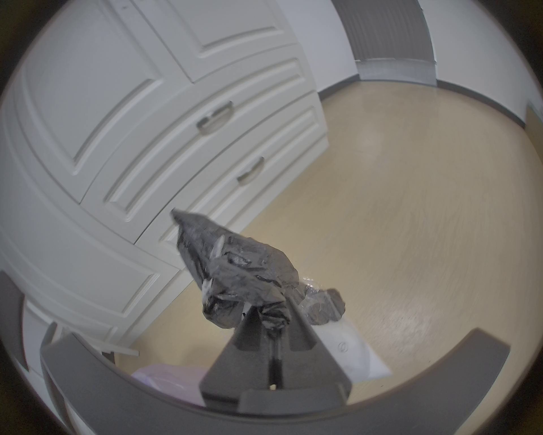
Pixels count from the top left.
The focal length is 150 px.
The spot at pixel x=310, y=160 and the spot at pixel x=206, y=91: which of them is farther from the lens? It would be the spot at pixel x=310, y=160.
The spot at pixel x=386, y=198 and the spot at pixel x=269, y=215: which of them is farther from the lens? It would be the spot at pixel x=269, y=215.
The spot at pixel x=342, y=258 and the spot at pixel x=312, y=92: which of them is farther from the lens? It would be the spot at pixel x=312, y=92.
